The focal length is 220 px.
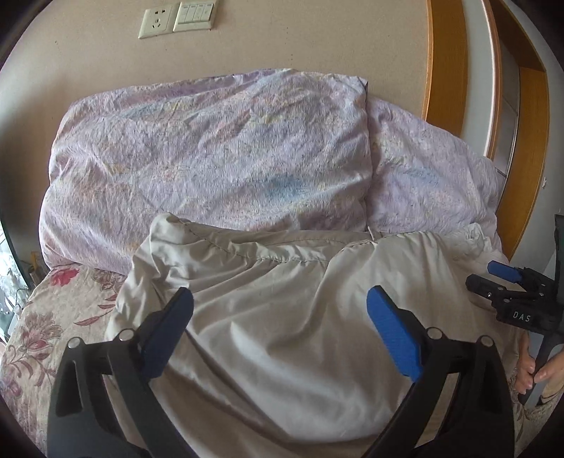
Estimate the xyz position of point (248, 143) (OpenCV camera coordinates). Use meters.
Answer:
(-0.045, -0.120, 0.280)

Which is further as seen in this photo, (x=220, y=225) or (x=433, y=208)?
(x=433, y=208)

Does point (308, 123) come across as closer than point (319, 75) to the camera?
Yes

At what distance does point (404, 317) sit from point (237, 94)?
1.111 feet

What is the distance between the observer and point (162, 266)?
164mm

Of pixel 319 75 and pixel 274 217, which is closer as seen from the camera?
pixel 274 217

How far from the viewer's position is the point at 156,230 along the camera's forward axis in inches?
6.61

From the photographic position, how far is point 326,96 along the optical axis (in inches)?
12.06

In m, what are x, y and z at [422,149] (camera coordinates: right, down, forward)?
(0.279, -0.159, 0.337)

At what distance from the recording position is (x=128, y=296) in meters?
0.13

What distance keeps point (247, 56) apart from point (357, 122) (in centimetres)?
25.5

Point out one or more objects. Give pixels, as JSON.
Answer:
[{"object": "large pale beige garment", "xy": [282, 310]}, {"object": "floral bedspread", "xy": [38, 317]}]

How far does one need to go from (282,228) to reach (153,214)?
0.606 ft

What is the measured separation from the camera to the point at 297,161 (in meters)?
0.28

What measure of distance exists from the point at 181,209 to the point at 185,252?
0.444 ft

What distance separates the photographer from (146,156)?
263 mm

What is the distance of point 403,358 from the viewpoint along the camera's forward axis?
0.221ft

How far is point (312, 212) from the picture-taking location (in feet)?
0.93
